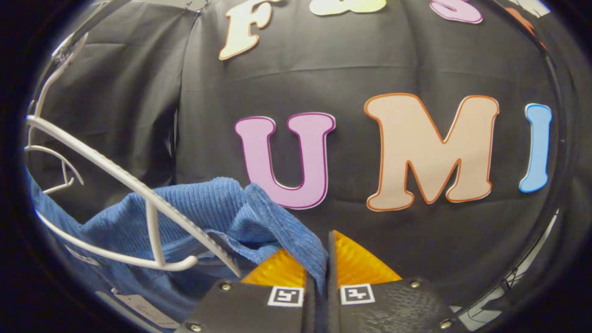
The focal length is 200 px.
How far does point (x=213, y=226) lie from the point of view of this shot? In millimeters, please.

136

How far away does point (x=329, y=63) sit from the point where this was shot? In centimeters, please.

41

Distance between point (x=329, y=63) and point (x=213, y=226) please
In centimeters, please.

46

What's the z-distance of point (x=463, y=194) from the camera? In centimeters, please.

34

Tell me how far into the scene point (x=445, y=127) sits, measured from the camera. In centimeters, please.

32

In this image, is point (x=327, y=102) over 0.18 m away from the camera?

yes

